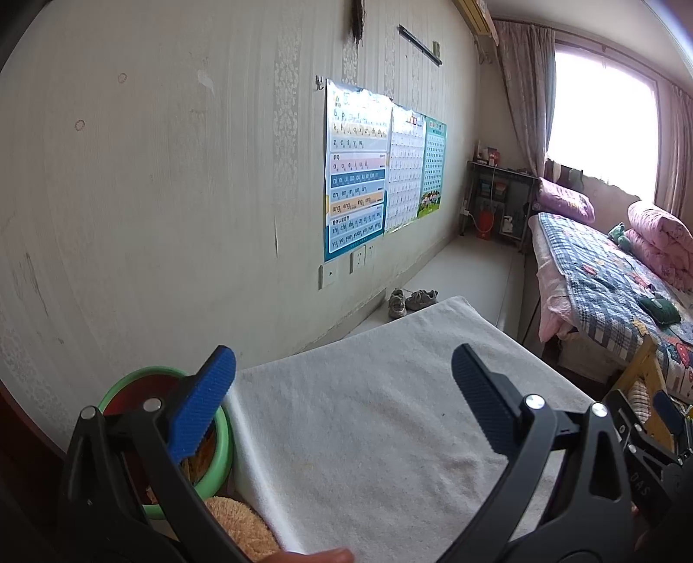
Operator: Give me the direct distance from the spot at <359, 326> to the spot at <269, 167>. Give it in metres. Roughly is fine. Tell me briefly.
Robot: Somewhere around 0.84 m.
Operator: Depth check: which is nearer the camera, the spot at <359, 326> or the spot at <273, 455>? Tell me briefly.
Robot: The nearer one is the spot at <273, 455>.
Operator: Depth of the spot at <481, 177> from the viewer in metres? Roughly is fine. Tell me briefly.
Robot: 2.29 m, roughly.
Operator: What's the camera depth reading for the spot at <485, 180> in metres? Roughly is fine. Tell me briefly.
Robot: About 2.28 m.
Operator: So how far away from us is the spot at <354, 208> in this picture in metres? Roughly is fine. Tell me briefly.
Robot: Depth: 0.93 m.
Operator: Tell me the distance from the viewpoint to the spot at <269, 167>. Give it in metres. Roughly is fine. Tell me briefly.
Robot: Close to 0.59 m.
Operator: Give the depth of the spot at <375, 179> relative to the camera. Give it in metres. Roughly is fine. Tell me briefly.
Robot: It's 0.98 m away.
